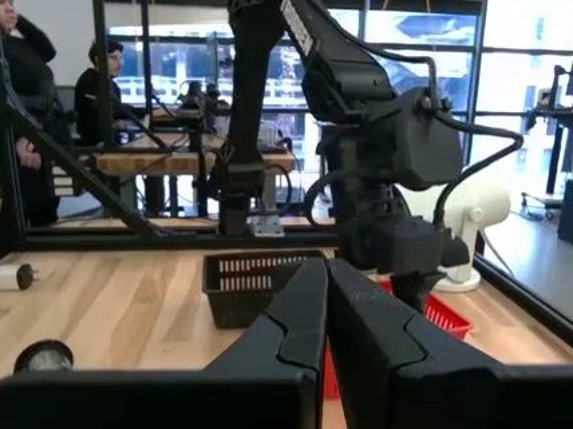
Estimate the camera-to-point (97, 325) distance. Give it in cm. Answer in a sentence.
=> Measured from the camera, point (97, 325) is 49.4 cm away.
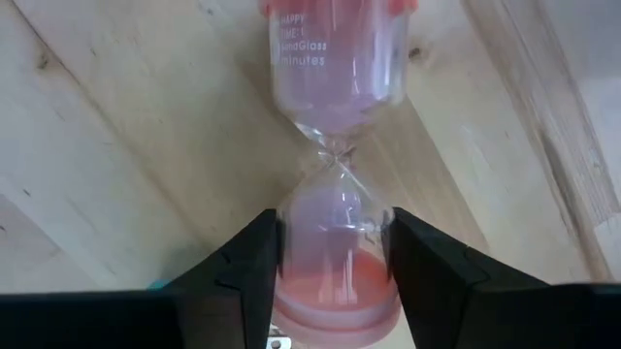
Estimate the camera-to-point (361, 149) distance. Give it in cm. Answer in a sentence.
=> Measured from the camera, point (361, 149) is 11.8 cm away.
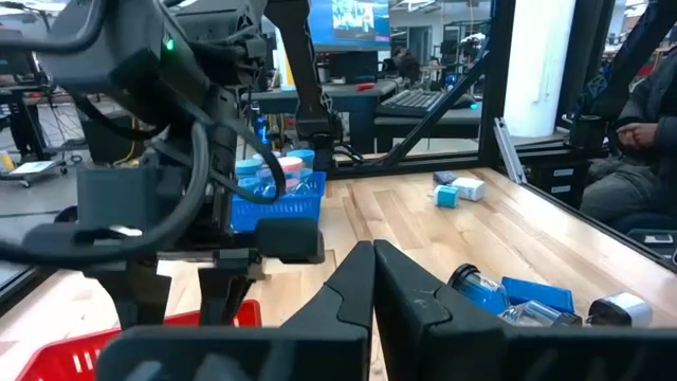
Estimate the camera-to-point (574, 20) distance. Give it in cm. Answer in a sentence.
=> Measured from the camera, point (574, 20) is 354.3 cm away.
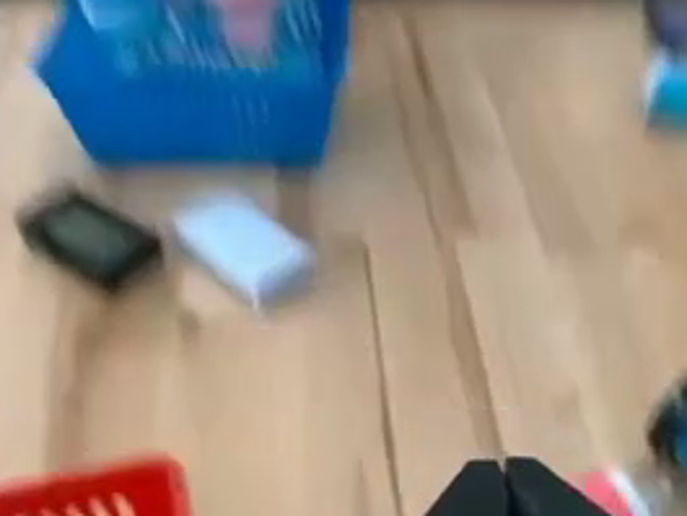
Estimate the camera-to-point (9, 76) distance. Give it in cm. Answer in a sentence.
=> Measured from the camera, point (9, 76) is 53.7 cm away.
